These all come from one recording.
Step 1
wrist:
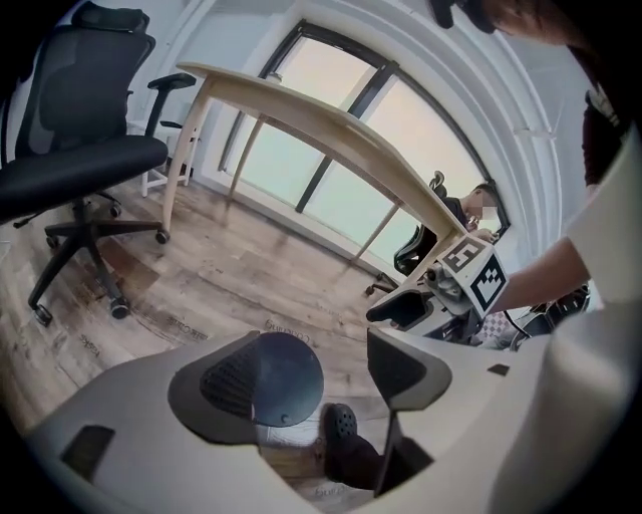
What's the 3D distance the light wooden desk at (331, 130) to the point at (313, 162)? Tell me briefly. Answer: roughly 107.9 cm
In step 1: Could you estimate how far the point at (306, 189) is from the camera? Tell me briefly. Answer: 140.5 cm.
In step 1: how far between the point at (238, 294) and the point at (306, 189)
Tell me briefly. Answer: About 118.0 cm apart.
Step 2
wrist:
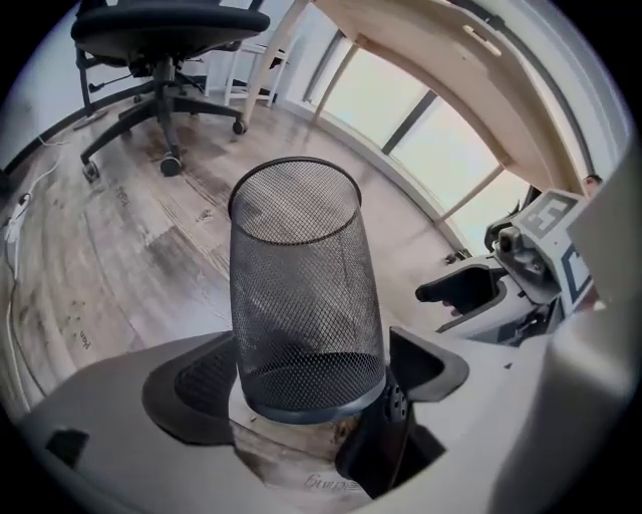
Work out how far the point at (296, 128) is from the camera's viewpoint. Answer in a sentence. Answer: The camera is 80.2 cm from the point at (296, 128).
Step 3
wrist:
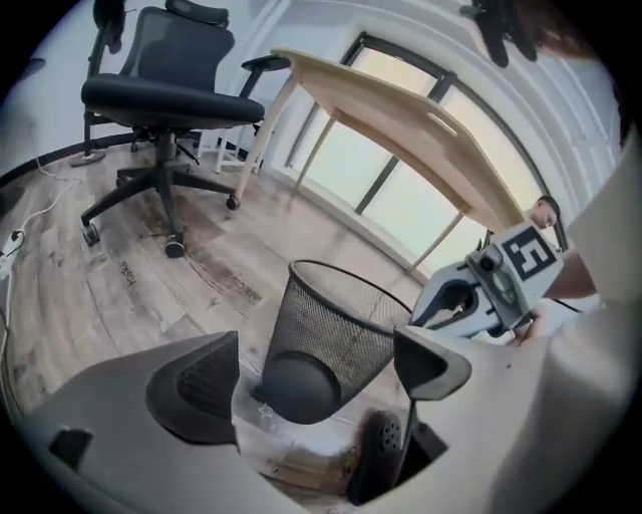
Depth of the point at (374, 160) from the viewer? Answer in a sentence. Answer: It's roughly 125.5 cm from the lens.
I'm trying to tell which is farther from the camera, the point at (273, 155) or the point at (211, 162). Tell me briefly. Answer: The point at (273, 155), by depth.
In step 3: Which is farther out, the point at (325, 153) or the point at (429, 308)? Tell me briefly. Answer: Farther: the point at (325, 153)
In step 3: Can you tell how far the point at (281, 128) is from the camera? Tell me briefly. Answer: Roughly 112.5 cm.
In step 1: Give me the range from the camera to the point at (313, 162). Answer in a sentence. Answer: The point at (313, 162) sits about 129.5 cm away.
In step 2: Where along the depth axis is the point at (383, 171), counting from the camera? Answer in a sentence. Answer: I'd estimate 100.2 cm.
